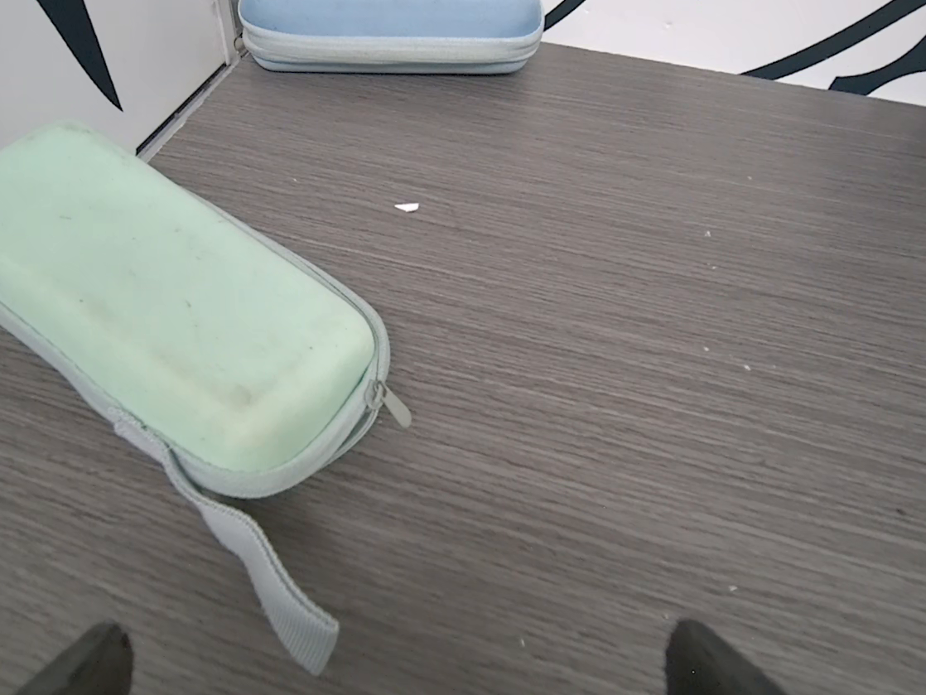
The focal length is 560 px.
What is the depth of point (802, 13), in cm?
36.5
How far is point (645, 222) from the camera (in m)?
0.270
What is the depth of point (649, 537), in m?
0.173
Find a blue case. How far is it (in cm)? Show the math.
Position in the image: (330, 12)
Edge pixels: (239, 10), (541, 15)
Size in pixels = √((541 - 239)² + (15 - 10)²) = 302 px
Actual size ≈ 17.7 cm
Distance = focal length × actual size / size in pixels = 560 × 17.7 / 302 = 32.8 cm
